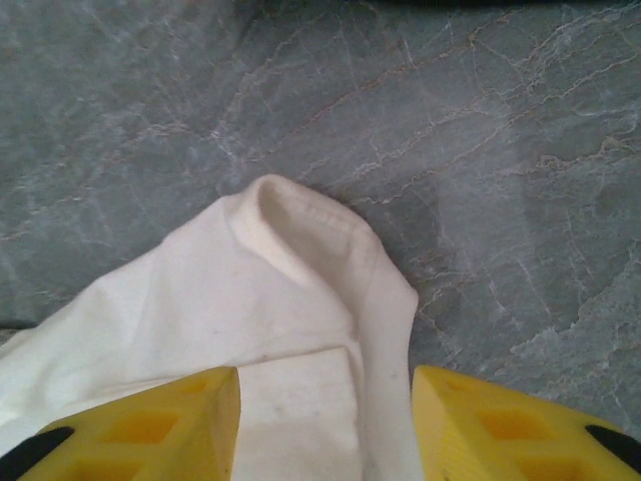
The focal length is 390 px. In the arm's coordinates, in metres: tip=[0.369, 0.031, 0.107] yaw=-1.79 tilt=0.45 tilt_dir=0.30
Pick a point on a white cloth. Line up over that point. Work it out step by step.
White cloth: pixel (276, 285)
Where the gripper would land: (368, 306)
Gap right in the image ≈ -0.041 m
Gap up in the image ≈ 0.008 m
Image right, in the arm's axes = (cos(yaw), sin(yaw)) = (cos(-1.79), sin(-1.79)) = (-0.217, -0.976)
Image up, in the arm's axes = (-sin(yaw), cos(yaw)) = (0.976, -0.217)
Move = gap right × image right + gap up × image up = -0.041 × (-0.217, -0.976) + 0.008 × (0.976, -0.217) = (0.017, 0.038) m
Goal = tip + move = (0.369, 0.031) + (0.017, 0.038) = (0.386, 0.069) m
Length of the move = √(0.017² + 0.038²) = 0.042 m
Already lined up (within 0.02 m)? 0.042 ≥ 0.02, so no
